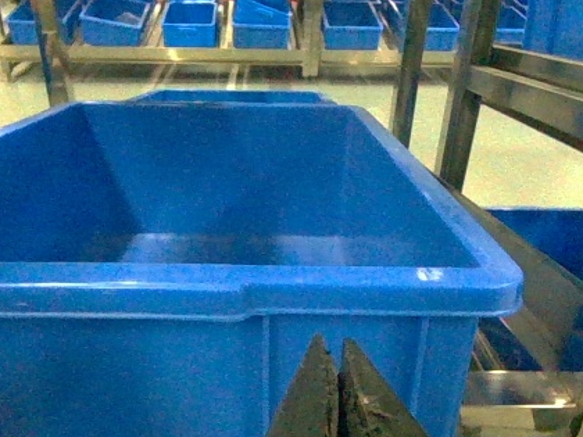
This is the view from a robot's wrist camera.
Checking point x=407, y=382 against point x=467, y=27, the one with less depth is point x=407, y=382.
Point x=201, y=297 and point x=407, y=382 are 4.0 inches apart.
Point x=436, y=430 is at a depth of 10.3 inches.
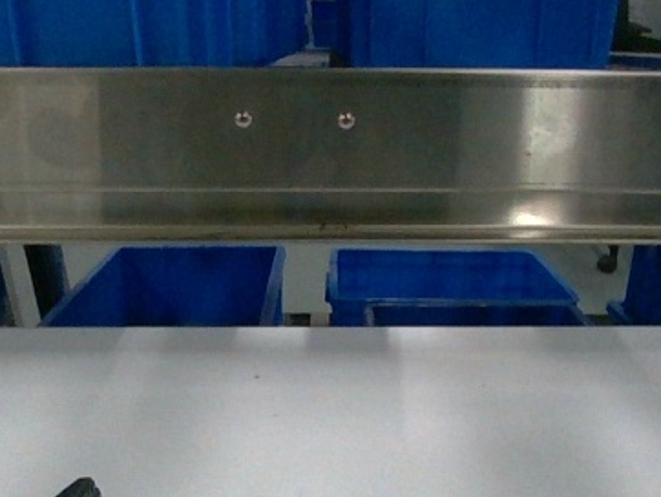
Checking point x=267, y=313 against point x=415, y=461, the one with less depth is point x=415, y=461.
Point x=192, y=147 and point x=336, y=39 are 21.2 inches apart.
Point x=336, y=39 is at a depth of 36.3 inches.
